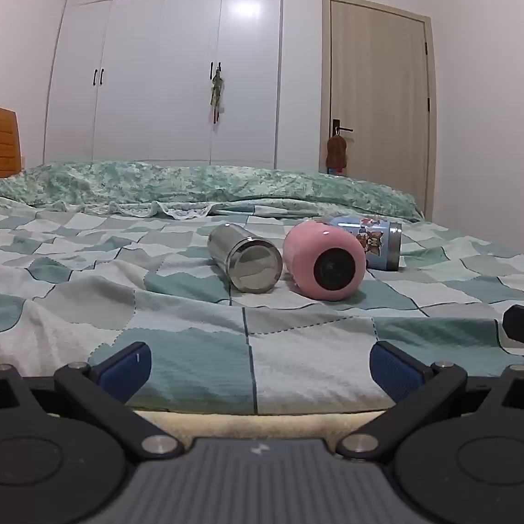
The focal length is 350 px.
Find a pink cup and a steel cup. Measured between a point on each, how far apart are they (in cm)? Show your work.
Pink cup: pixel (325, 259), depth: about 34.2 cm
Steel cup: pixel (246, 257), depth: about 36.8 cm
Offset in the image plane: about 8.0 cm
Depth offset = 36.8 - 34.2 = 2.6 cm
Distance = sqrt(offset in the image plane^2 + depth offset^2) = sqrt(8.0^2 + 2.6^2) = 8.4 cm
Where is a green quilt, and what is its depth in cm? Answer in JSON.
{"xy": [193, 183], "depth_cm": 112.9}
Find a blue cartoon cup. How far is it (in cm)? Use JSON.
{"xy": [373, 241], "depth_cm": 47.4}
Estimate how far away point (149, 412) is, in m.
0.165
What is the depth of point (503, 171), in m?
1.584
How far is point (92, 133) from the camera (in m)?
2.063
